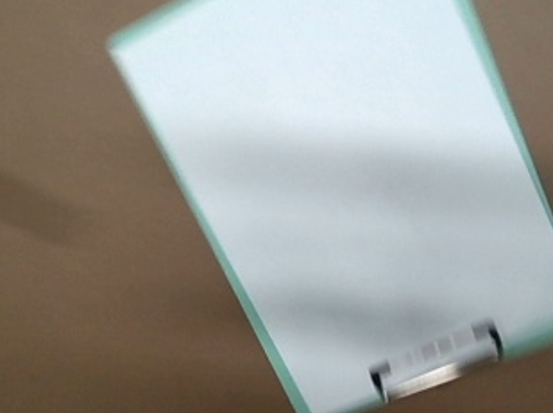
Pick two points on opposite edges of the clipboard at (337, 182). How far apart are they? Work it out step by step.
Physical size ~ 22.0 cm
Endpoints: (214, 246), (505, 95)
Apparent size = sqrt((505 - 214)**2 + (246 - 95)**2) = 328 px
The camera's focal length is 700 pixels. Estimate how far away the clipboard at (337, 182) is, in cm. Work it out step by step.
Depth = focal length * physical size / apparent size = 700 * 22.0 / 328 = 47.0 cm
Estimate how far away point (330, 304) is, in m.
0.495
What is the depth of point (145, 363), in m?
0.527
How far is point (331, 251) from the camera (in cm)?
48.3
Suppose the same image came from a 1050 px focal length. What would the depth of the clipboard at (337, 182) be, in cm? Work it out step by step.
Depth = focal length * physical size / apparent size = 1050 * 22.0 / 328 = 70.4 cm
